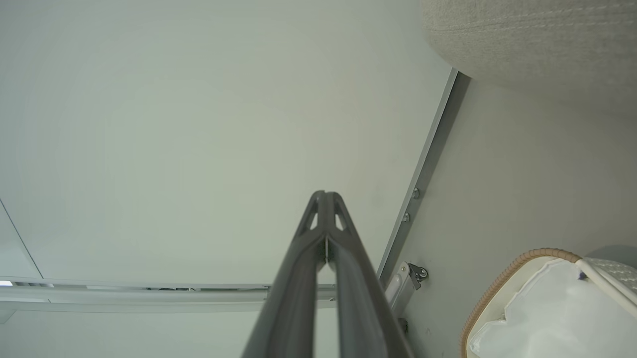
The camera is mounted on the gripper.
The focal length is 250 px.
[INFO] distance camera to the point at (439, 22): 11 inches
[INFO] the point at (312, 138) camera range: 25 inches
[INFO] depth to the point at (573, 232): 15 inches
